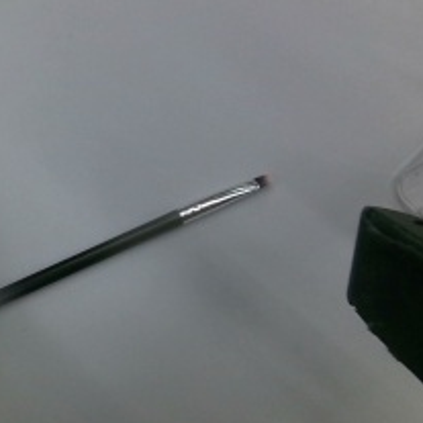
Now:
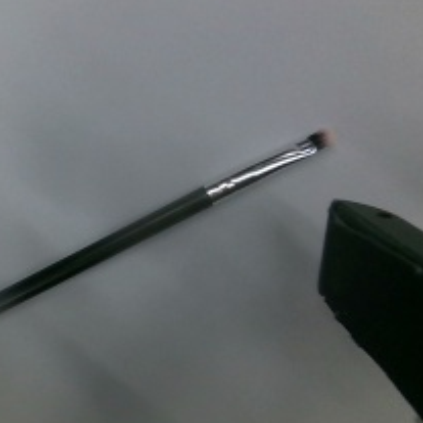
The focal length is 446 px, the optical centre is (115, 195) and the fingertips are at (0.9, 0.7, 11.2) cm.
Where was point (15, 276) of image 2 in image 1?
out of view
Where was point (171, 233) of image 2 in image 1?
[148, 246]
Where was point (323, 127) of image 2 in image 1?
[266, 173]
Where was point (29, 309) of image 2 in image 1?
[8, 313]
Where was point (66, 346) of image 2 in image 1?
[48, 347]
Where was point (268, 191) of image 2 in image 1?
[226, 217]
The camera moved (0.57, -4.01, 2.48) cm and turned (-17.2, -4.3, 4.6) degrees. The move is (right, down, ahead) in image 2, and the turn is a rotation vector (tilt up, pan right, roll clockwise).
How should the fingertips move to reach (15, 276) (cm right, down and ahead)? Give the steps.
Match in image 1: out of view, so can't triangulate
Estimated depth ≈ 13.3 cm
Right of the camera = (x - centre x) · depth / focal length = (15 - 115) · 13.3 / 446 = -3.0 cm
Down from the camera = (y - centre y) · depth / focal length = (276 - 195) · 13.3 / 446 = 2.4 cm
Offset = (right, down, depth) - fingertips = (-3.0, 2.4, 13.3) - (0.9, 0.7, 11.2) = (-3.9, 1.7, 2.1) cm
Would closing now pinch that exact spot? no
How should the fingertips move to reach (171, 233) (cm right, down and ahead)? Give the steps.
Match in image 1: (148, 246)
Lens distortion: small
Without the rotation = (148, 246) rotated by (17.2, 4.3, -4.6) degrees = (181, 107)
Shift in y = 107 - 233 = -126 px
Pixels from centre = 107 - 195 = -88 px
Depth = (focal length · move down - pixels from centre · move ahead) / shift = (446 · (-4.01) - (-88) · 2.48) / (-126) = (-1788.46 - (-218.24)) / (-126) = -1570.22 / (-126) = 12.5 cm
Right of the camera = (x - centre x) · depth / focal length = (171 - 115) · 12.5 / 446 = 1.6 cm
Down from the camera = (y - centre y) · depth / focal length = (233 - 195) · 12.5 / 446 = 1.1 cm
Offset = (right, down, depth) - fingertips = (1.6, 1.1, 12.5) - (0.9, 0.7, 11.2) = (0.7, 0.4, 1.3) cm
Would closing now pinch that exact spot? maybe
